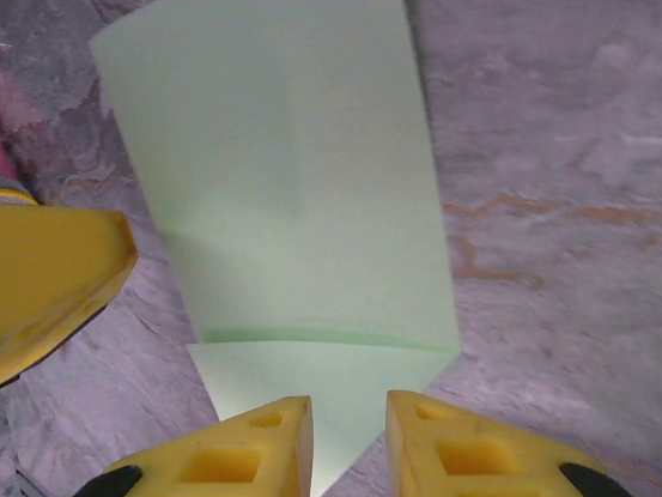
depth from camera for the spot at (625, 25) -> 7.7 centimeters
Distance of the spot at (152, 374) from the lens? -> 25.1 centimeters
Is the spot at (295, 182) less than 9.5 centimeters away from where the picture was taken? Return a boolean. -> False
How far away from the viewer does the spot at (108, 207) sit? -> 24.7 centimeters
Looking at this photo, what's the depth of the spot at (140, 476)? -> 6.3 centimeters
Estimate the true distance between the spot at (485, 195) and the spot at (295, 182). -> 5.9 centimeters
